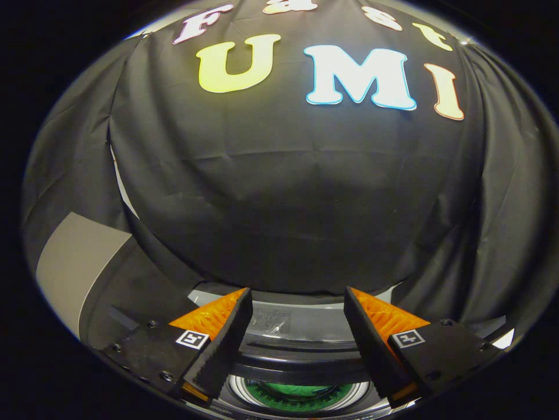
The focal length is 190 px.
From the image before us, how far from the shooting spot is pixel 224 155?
0.653 m

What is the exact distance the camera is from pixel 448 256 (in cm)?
62.1

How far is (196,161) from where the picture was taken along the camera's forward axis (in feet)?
2.211

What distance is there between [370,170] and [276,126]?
1.175 ft

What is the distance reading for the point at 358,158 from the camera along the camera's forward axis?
571 millimetres

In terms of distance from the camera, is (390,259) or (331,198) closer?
(331,198)

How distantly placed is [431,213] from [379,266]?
0.406m

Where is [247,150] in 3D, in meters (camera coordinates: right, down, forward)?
(-0.117, -0.239, 0.633)

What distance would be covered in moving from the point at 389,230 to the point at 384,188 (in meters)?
0.230

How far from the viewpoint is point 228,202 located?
74.7 centimetres

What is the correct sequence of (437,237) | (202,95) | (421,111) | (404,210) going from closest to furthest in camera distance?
(421,111)
(202,95)
(404,210)
(437,237)

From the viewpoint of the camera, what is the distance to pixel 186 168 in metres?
0.693

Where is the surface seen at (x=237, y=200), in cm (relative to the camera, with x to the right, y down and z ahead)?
(-16.4, -4.1, 73.7)

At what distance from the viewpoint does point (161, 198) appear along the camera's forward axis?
75.1cm

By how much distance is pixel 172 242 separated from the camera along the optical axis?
35.00 inches

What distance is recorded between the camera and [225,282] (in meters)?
1.058

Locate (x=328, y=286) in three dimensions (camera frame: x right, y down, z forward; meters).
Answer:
(0.262, 0.480, 0.947)

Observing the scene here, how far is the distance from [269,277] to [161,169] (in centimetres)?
81.4

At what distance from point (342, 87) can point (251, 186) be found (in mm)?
514

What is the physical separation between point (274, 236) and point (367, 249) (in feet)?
1.364

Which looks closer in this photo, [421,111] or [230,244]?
[421,111]

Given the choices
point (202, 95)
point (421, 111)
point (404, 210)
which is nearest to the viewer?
point (421, 111)

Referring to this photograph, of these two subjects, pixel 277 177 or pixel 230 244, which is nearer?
pixel 277 177
